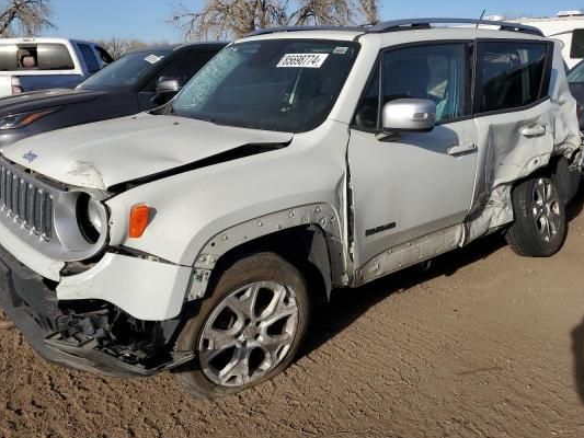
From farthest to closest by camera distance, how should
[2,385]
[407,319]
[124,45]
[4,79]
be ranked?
[124,45] → [4,79] → [407,319] → [2,385]

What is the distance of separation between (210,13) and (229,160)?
26941mm

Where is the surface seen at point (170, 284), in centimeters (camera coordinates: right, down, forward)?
(-53, 28, 251)

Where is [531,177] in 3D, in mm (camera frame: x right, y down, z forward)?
(2019, -346, 4841)

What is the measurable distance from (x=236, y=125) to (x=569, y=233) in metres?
4.04

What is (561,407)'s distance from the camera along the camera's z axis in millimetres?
3036

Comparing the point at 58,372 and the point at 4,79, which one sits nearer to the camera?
the point at 58,372

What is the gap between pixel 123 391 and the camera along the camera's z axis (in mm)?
3141

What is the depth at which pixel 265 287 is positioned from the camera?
9.82ft

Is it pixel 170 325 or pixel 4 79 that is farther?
pixel 4 79

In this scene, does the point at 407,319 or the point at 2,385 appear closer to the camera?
the point at 2,385

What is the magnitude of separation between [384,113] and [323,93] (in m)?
0.39

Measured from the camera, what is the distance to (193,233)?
255cm

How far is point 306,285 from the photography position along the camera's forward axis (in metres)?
3.16

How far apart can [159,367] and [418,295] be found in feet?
7.71

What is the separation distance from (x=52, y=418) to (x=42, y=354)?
17.0 inches

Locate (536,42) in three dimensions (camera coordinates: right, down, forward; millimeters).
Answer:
(2072, -1501, 4878)

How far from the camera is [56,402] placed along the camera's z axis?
3028mm

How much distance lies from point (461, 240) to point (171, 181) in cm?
239

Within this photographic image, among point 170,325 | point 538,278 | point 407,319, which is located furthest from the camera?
point 538,278

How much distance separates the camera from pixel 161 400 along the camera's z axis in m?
3.07

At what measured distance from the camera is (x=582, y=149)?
536 cm

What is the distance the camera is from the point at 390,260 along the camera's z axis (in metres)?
3.63
